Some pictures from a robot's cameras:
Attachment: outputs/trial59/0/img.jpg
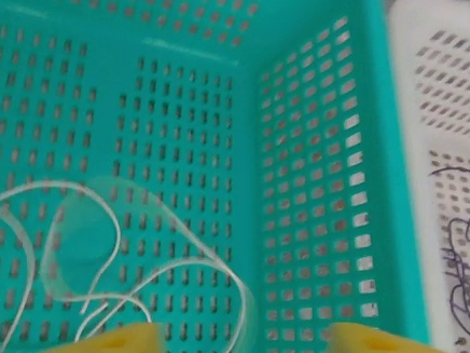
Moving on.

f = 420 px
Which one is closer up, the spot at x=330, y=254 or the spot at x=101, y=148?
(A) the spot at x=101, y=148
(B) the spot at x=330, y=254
B

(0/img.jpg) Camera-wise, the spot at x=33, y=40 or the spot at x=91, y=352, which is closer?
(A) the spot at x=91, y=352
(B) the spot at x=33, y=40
A

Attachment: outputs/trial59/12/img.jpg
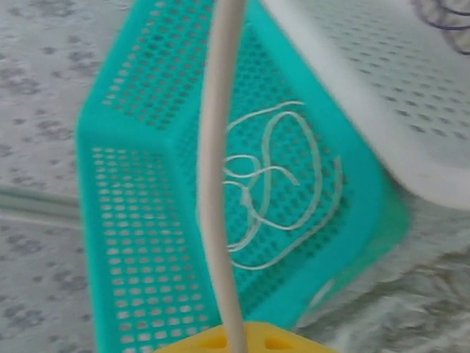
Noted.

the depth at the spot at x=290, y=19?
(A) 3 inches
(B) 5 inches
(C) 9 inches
C

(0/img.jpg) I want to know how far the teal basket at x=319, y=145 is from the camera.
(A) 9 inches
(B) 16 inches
A

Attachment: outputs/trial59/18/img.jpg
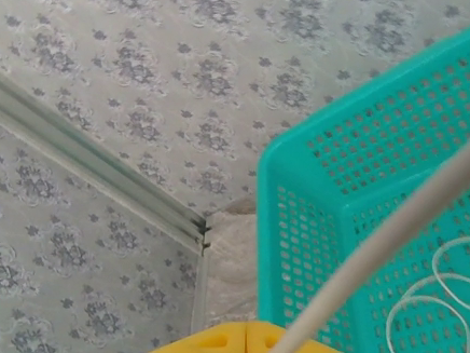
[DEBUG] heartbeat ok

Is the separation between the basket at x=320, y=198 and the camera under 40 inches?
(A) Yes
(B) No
A

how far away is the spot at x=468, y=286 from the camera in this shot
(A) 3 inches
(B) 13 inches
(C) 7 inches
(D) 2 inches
B

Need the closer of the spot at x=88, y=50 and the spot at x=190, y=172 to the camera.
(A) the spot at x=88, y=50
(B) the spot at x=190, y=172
A

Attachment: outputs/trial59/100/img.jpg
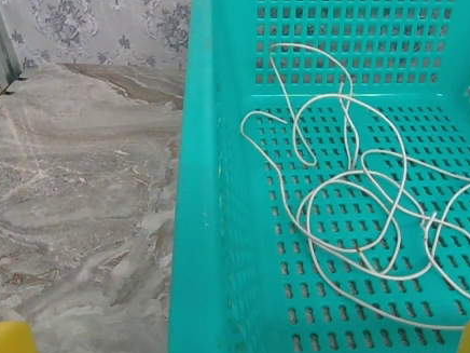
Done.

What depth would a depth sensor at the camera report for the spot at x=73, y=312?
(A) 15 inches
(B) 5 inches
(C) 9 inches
C

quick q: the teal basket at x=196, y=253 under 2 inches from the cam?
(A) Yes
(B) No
B

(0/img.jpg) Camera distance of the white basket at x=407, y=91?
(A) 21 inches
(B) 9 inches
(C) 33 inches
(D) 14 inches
B

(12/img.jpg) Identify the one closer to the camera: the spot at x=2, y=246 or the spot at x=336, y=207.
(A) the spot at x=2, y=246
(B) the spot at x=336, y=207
B

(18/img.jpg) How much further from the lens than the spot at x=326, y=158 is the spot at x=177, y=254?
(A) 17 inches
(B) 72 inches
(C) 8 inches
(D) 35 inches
C

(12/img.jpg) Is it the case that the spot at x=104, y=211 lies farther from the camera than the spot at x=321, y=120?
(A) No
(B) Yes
B

